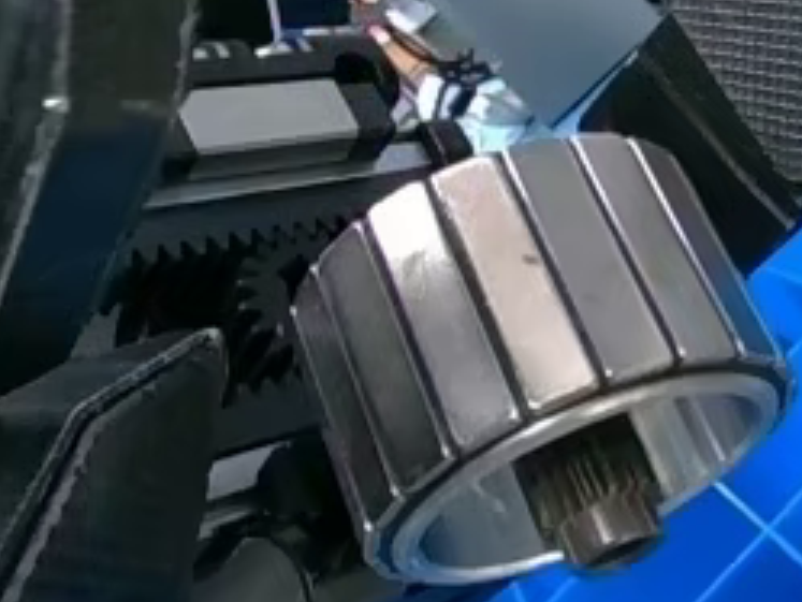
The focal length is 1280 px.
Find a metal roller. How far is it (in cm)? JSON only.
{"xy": [539, 349], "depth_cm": 9.1}
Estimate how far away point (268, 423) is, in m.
0.116
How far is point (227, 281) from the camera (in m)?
0.116
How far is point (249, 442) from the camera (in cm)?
11.4
